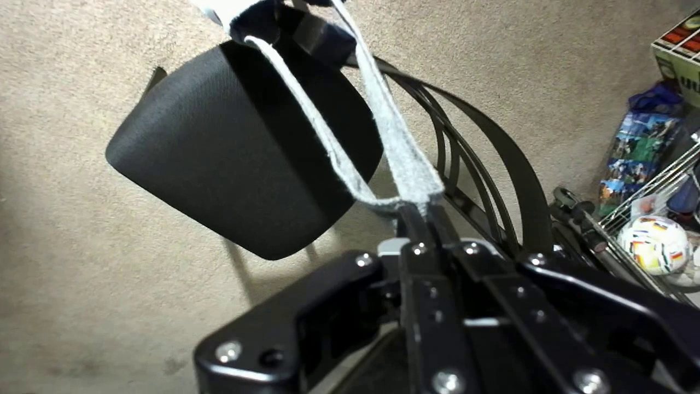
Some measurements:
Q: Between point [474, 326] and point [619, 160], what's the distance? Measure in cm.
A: Roughly 177.2 cm.
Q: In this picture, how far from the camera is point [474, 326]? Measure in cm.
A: Roughly 9.5 cm.
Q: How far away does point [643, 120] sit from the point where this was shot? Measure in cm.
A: Roughly 148.2 cm.
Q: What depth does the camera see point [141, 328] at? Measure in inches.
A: Roughly 68.7 in.
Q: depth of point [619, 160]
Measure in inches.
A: Roughly 60.9 in.
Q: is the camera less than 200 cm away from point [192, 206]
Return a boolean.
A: True
